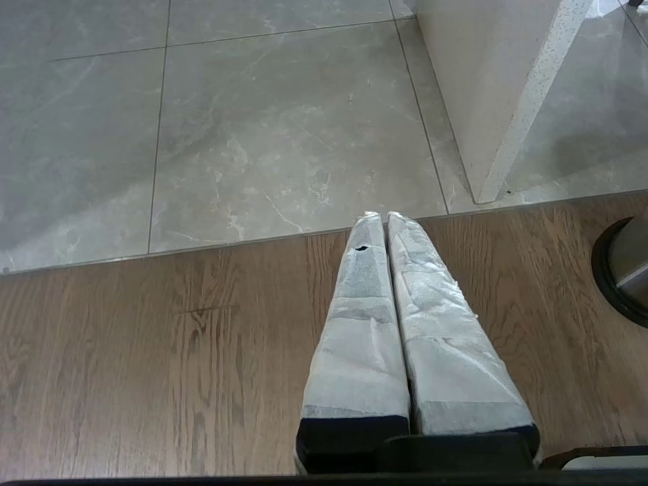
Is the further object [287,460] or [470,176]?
[470,176]

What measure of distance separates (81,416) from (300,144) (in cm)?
67.0

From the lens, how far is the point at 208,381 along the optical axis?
0.766 meters

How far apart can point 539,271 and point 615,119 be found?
1.460ft

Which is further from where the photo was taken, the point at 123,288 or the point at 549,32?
the point at 123,288

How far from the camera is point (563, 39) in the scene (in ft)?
1.773

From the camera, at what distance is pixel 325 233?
882 millimetres

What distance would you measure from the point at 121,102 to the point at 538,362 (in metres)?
1.081

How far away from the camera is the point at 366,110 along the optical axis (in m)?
1.027

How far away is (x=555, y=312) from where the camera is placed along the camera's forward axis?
0.776 metres

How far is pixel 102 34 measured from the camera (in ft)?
3.973

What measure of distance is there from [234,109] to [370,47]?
15.18 inches

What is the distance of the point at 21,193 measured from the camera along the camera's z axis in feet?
3.204

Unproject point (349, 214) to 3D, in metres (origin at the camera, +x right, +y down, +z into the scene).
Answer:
(0.052, -0.056, 0.898)

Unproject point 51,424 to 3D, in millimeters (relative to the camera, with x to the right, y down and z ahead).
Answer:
(-461, 307, 754)

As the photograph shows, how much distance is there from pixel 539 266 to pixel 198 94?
2.845ft

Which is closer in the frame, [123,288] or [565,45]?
[565,45]

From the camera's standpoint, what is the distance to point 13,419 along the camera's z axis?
76.3 centimetres

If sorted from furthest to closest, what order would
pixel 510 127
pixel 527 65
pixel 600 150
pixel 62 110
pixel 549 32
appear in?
pixel 62 110
pixel 600 150
pixel 510 127
pixel 527 65
pixel 549 32

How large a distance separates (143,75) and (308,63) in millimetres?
417

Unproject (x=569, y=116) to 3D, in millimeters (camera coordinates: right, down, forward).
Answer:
(560, -289, 975)

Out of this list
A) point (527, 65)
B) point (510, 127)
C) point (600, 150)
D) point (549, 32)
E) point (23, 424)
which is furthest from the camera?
point (600, 150)

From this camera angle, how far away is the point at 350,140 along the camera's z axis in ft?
3.237
